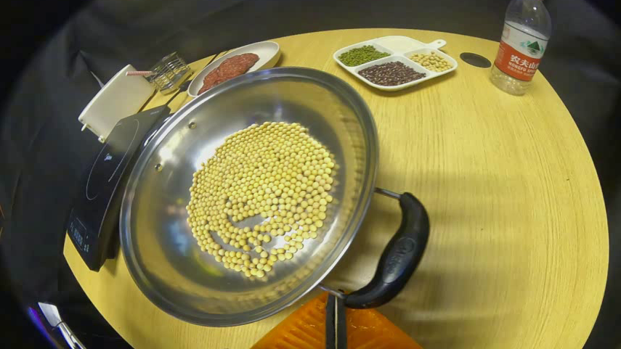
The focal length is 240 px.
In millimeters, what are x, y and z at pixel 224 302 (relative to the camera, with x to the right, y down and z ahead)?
(-70, 108, 145)

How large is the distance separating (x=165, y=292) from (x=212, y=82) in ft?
1.36

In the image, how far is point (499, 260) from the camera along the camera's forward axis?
0.13 metres

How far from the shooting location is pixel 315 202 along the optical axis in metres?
0.20

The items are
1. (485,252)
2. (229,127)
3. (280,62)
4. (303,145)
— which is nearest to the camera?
(485,252)

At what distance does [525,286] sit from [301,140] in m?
0.27

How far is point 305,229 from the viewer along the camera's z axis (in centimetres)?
18.9

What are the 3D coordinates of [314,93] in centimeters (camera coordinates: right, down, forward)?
(0.2, -9.3, 22.2)

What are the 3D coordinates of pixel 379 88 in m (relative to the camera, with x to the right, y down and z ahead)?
(0.080, -0.120, 0.257)

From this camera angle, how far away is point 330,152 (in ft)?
0.71

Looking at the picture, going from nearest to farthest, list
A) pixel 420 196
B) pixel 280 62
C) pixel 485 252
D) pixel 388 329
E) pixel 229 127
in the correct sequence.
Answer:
pixel 388 329 → pixel 485 252 → pixel 420 196 → pixel 229 127 → pixel 280 62

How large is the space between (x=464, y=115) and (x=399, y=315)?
24.2 cm

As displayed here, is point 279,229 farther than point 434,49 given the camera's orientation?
No

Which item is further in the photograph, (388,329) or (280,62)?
(280,62)

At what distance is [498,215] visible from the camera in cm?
14.8

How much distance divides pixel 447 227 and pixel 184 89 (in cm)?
56.2

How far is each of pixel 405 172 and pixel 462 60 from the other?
27.7 cm

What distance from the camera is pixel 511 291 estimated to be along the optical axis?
0.357 feet

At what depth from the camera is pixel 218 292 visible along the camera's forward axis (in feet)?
0.53

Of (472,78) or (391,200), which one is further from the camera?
(472,78)

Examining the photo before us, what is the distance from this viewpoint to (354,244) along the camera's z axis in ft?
0.58

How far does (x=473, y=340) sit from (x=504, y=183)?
16.0 centimetres

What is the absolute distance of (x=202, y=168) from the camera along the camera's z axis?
0.871ft
